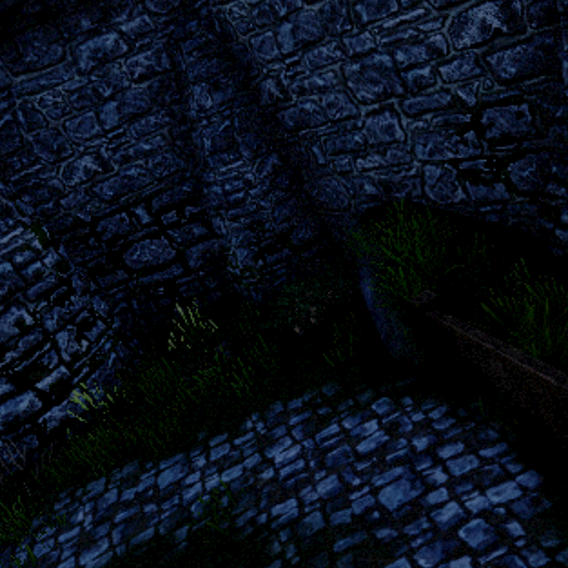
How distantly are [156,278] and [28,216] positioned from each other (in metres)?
3.52

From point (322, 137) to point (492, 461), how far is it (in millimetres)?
6910

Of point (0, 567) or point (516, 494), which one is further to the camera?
point (0, 567)

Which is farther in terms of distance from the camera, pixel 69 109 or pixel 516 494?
pixel 69 109

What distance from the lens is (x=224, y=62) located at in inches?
455

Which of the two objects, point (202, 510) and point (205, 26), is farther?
point (205, 26)

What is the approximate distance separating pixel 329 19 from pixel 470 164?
11.2ft

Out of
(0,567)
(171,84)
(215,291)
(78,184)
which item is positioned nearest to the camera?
(0,567)

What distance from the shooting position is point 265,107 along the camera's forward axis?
11.8 m

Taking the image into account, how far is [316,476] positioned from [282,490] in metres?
0.47

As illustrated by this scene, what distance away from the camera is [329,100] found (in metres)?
10.4

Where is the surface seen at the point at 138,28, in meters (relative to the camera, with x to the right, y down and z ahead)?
(-2.99, -5.38, 11.87)

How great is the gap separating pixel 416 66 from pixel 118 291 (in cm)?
919

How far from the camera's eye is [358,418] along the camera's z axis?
8.30m

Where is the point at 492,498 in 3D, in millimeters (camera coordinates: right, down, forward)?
(2133, 2125, 5971)

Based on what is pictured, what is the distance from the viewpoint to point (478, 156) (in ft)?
29.2

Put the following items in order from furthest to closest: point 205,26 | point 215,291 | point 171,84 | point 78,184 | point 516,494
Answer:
point 215,291, point 78,184, point 171,84, point 205,26, point 516,494

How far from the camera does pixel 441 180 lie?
382 inches

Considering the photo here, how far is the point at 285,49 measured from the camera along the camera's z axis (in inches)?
411

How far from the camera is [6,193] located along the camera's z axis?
11.4 metres

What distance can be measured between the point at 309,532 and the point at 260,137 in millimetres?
7741

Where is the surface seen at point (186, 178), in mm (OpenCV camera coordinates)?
(-2183, -2469, 13280)

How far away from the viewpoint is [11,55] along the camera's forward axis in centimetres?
1208
